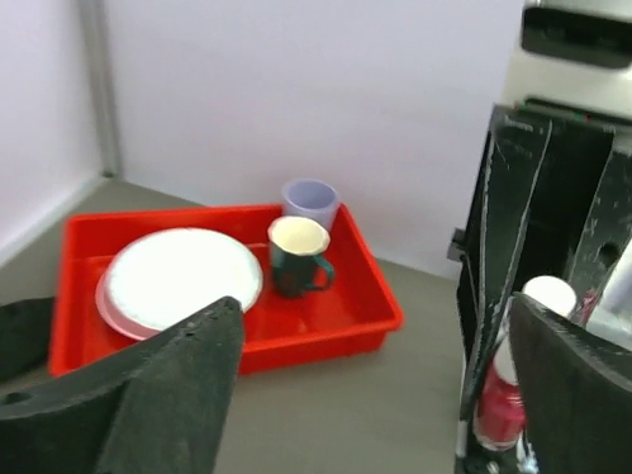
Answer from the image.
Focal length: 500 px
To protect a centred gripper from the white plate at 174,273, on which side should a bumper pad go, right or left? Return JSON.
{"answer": "left"}
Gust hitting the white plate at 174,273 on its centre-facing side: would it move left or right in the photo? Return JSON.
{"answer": "left"}
